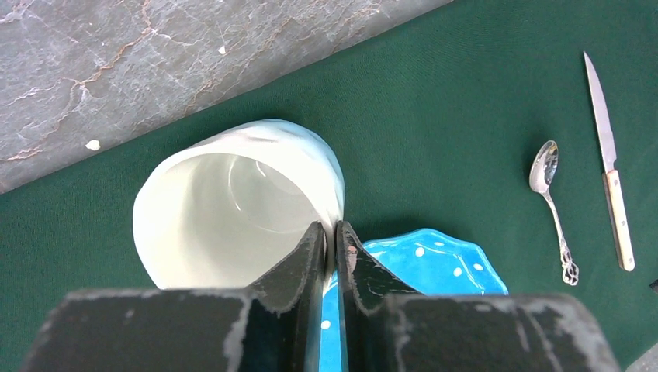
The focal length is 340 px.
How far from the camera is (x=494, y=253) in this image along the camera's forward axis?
0.990 ft

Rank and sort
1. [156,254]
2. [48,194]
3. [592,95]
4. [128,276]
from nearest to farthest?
[156,254] → [48,194] → [128,276] → [592,95]

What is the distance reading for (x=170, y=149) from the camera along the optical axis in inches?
8.30

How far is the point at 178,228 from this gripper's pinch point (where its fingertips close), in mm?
83

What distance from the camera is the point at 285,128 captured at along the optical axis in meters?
0.201

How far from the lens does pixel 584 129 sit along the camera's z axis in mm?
313

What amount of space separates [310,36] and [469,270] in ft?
0.727

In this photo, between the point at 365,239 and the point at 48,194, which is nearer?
the point at 48,194

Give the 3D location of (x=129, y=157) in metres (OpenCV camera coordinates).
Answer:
(-0.125, -0.018, 0.204)

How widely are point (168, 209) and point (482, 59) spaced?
25.2 cm

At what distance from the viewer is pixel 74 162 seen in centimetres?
20.1

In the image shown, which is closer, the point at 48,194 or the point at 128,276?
the point at 48,194

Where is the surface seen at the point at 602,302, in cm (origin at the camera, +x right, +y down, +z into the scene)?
(28.9, 12.5, 35.8)

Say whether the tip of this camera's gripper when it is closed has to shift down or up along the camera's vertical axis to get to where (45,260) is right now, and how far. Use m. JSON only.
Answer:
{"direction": "down", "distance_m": 0.026}

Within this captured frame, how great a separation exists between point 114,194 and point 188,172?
0.066 metres

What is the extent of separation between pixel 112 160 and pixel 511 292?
13.61 inches

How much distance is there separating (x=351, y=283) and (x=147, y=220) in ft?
0.382

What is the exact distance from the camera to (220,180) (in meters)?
0.207

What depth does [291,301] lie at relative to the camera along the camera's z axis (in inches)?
2.74

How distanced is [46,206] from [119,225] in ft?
0.128

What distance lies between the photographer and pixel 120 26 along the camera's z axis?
0.197 meters

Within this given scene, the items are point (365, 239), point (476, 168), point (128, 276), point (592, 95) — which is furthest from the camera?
point (592, 95)

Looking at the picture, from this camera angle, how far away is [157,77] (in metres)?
0.207

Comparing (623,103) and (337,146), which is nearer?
(337,146)

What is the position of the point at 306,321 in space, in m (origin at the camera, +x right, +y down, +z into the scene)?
(-0.007, 0.033, 0.082)

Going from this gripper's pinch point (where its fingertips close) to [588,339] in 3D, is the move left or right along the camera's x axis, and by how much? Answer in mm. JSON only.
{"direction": "right", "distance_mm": 25}

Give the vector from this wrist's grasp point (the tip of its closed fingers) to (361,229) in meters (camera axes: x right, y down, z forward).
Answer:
(0.023, 0.014, 0.110)
